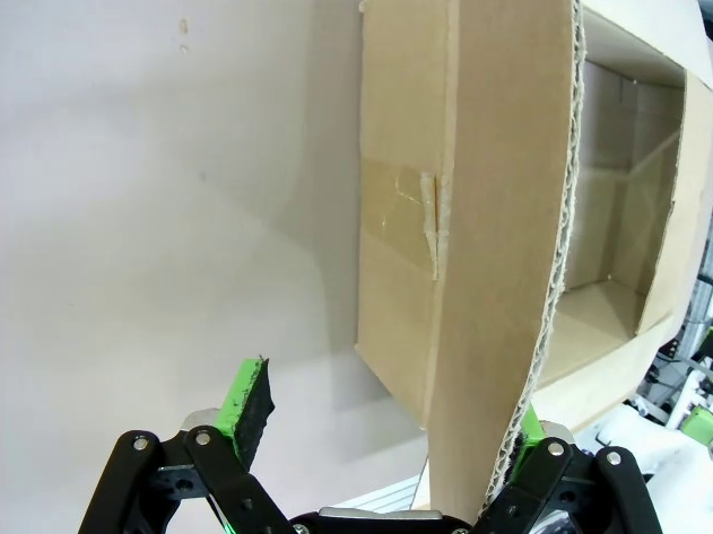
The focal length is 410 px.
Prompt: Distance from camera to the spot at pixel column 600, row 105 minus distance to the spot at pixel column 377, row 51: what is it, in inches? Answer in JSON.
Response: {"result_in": 5.1}

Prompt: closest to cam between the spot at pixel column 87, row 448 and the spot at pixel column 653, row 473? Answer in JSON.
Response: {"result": "spot at pixel column 87, row 448"}

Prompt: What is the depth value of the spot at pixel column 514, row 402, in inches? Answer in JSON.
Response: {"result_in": 4.3}

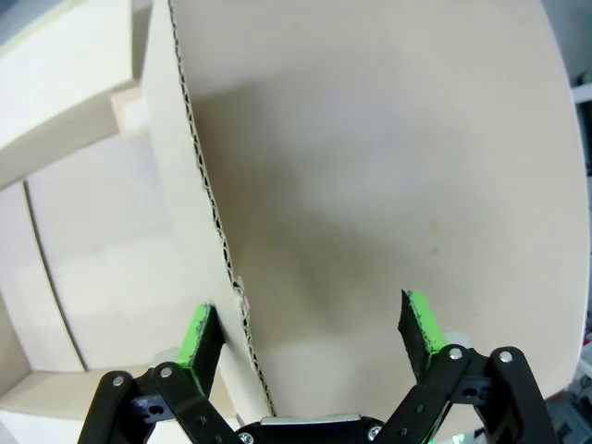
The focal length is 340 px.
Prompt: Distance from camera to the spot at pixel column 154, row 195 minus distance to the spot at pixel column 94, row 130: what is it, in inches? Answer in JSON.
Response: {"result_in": 1.7}

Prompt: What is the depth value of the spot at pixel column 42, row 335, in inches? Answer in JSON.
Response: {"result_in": 13.1}

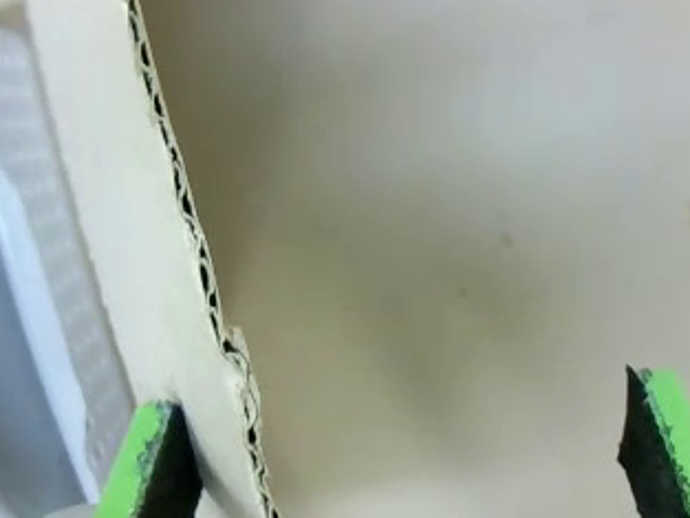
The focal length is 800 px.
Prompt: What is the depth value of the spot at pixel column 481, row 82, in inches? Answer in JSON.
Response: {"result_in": 11.8}

